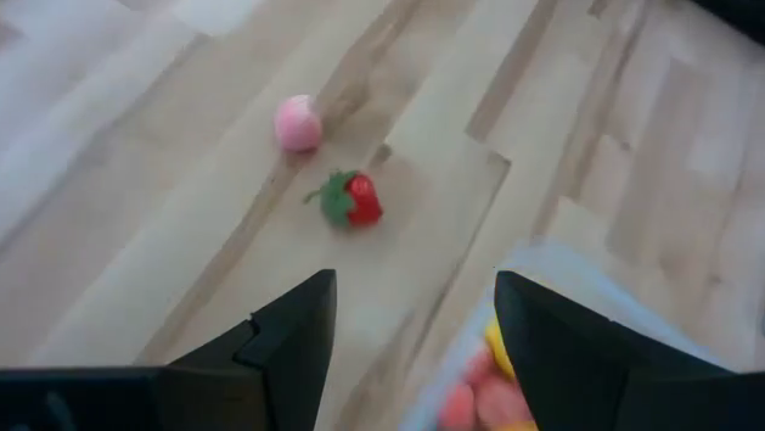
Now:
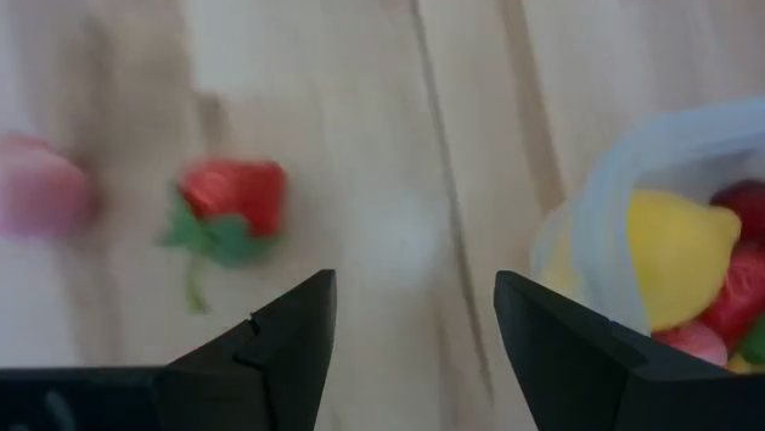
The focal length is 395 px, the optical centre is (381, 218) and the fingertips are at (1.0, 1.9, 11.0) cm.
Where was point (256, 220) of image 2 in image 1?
[359, 213]
